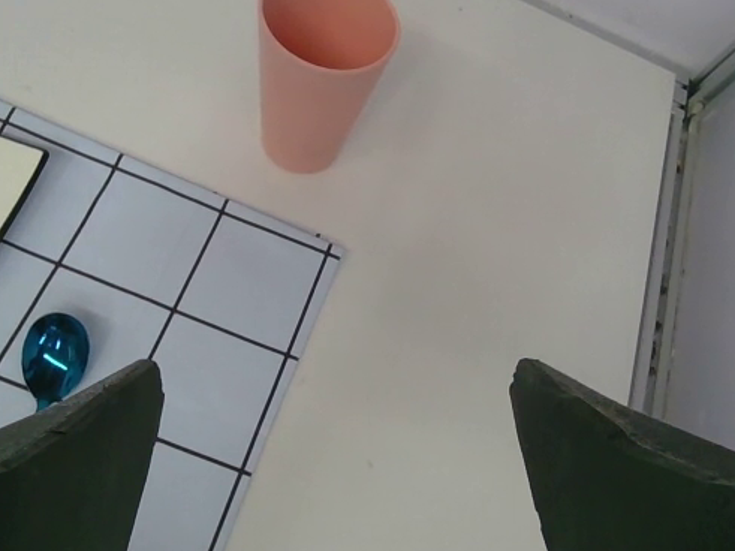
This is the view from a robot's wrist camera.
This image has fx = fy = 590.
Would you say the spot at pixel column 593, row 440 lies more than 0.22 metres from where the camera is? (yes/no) No.
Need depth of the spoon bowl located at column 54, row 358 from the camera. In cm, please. About 33.6 centimetres.
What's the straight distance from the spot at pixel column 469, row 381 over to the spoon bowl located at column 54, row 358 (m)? About 0.277 metres.
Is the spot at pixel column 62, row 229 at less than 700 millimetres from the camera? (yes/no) Yes.
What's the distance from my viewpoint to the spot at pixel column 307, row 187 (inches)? About 18.0 inches.
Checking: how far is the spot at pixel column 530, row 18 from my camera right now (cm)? About 60.0 centimetres.
